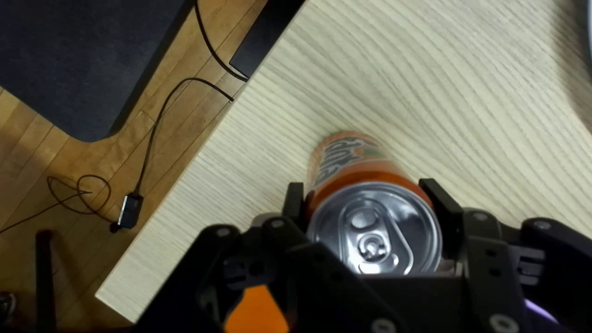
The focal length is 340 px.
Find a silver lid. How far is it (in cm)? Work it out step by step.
Position in the image: (373, 221)
Edges: (308, 227), (439, 228)
Apparent size = √((439 − 308)² + (228 − 227)²) = 131 px
Physical size ≈ 5.3 cm
Depth = focal length × physical size / apparent size = 340 × 5.3 / 131 = 13.8 cm
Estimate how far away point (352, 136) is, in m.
0.217
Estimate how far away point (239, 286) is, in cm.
11.7
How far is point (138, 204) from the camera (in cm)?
108.5
